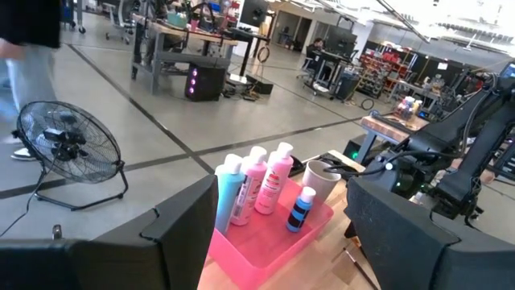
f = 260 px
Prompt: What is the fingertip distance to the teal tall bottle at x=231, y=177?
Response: The gap is 12.3 in.

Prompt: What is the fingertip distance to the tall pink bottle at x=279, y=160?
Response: The gap is 16.2 in.

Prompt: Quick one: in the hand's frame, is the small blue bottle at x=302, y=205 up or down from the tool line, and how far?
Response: The gripper should go 9.1 in down.

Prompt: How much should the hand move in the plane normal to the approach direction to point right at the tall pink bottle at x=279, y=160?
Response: Move the gripper 1.1 in right and 5.8 in down.

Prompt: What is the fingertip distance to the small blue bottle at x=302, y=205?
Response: The gap is 16.9 in.

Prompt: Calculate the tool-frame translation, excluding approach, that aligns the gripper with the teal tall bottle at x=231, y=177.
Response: The in-plane displacement from the gripper axis to the teal tall bottle at x=231, y=177 amounts to 2.2 in left and 5.2 in down.

